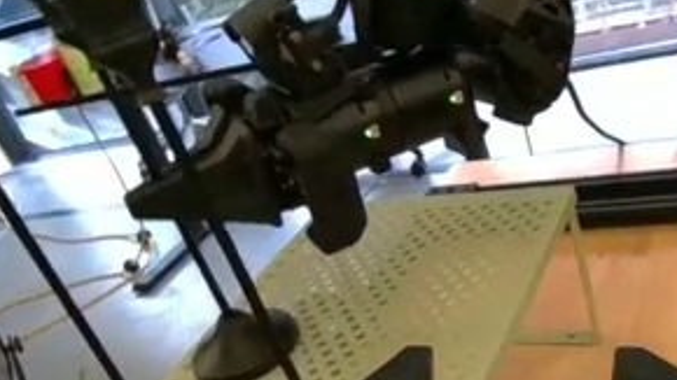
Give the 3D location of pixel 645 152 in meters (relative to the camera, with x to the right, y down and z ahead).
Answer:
(0.335, -0.042, 0.792)

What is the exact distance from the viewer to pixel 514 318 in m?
0.416

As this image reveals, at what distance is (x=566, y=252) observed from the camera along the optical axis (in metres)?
0.700

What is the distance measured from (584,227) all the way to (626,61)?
9.156 ft

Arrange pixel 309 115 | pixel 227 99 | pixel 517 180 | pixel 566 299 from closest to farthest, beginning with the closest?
pixel 309 115 < pixel 227 99 < pixel 566 299 < pixel 517 180

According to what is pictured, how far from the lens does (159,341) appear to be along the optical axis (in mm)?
2622

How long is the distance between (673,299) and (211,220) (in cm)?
38.4

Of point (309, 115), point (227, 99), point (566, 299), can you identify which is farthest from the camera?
point (566, 299)

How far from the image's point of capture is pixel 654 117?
2669 millimetres

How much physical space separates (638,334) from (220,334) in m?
0.319

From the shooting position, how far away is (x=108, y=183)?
418.0 cm

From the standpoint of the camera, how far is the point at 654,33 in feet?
10.537

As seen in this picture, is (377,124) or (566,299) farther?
(566,299)

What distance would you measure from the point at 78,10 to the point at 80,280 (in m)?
3.170

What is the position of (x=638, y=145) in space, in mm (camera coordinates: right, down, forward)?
(334, -50, 809)

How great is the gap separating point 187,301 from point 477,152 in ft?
8.055

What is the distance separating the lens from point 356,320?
0.472 meters

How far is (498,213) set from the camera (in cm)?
52.7

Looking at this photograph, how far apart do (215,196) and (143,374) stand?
7.207ft

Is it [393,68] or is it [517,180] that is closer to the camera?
[393,68]

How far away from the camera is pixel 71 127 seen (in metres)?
4.562

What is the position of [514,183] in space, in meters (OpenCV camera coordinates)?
(0.200, -0.008, 0.839)

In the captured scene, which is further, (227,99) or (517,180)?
(517,180)
